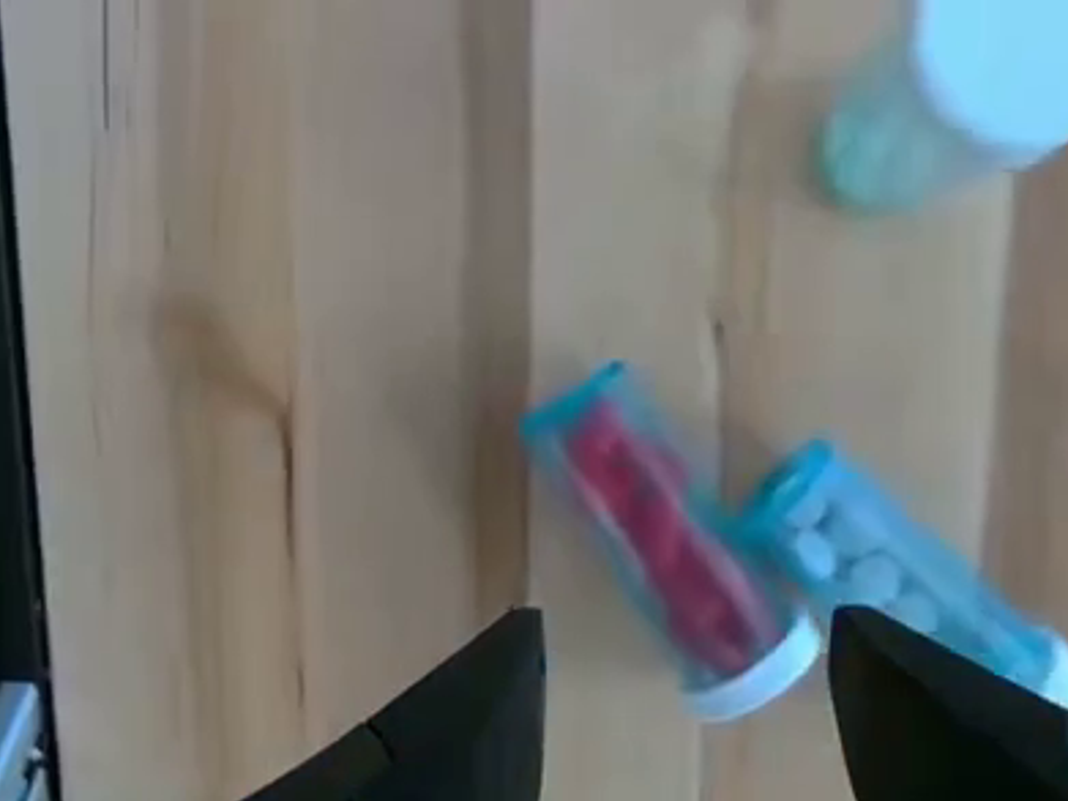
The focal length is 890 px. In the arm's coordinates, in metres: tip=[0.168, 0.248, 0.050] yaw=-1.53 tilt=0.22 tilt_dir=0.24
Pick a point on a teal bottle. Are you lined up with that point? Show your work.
Teal bottle: at (902, 569)
Where the gripper would land: (691, 560)
Offset right in the picture ≈ 0.041 m
Offset up in the picture ≈ -0.006 m
Picture right, in the arm's axes = (cos(yaw), sin(yaw)) = (cos(-1.53), sin(-1.53)) = (0.041, -0.999)
Picture up, in the arm's axes = (-sin(yaw), cos(yaw)) = (0.999, 0.041)
Move = offset right * picture right + offset up * picture up = 0.041 * (0.041, -0.999) + (-0.006) * (0.999, 0.041) = (-0.004, -0.041) m
New position = tip + move = (0.168, 0.248) + (-0.004, -0.041) = (0.164, 0.207) m
Length of the move = sqrt((-0.004)^2 + (-0.041)^2) = 0.041 m
Lined up (within 0.02 m)? 0.041 >= 0.02, so no
